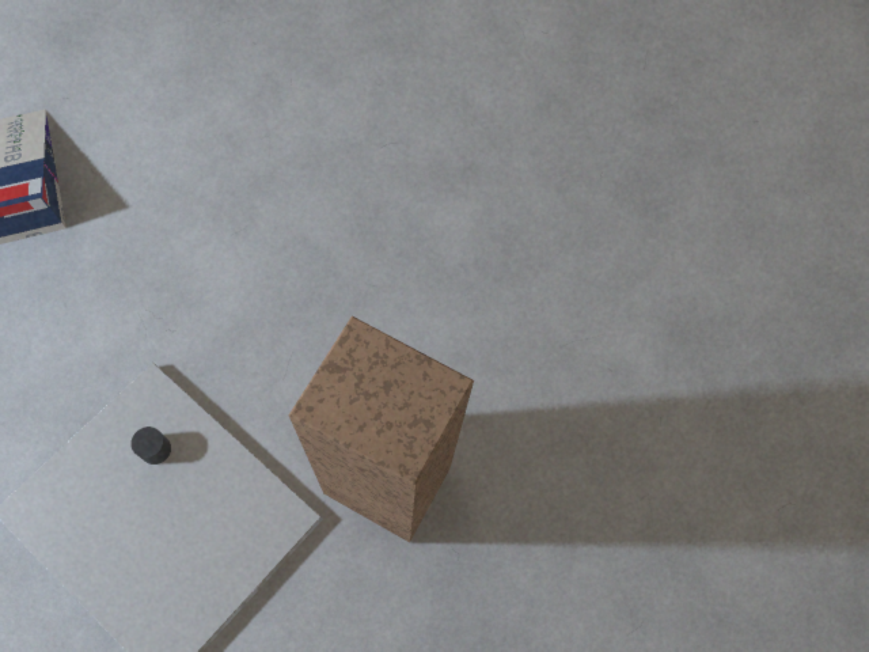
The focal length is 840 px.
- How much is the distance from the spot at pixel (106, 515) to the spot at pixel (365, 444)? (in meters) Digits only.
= 0.19
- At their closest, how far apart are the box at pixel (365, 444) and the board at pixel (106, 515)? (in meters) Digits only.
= 0.01
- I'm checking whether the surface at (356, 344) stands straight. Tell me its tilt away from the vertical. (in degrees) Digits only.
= 90
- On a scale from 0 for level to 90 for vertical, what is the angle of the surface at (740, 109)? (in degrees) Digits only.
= 0
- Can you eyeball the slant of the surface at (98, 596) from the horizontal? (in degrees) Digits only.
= 0
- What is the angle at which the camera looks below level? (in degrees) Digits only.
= 68
